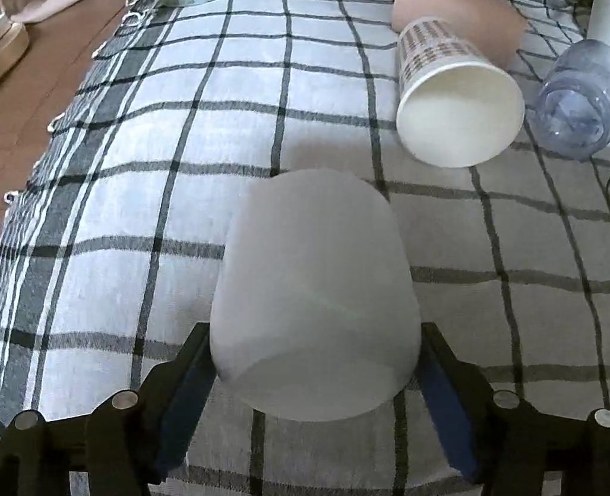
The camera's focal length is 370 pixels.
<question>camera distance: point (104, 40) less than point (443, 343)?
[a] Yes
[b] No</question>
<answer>[b]</answer>
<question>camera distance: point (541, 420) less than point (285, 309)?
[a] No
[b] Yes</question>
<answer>[b]</answer>
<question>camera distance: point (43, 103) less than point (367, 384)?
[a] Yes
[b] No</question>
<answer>[b]</answer>
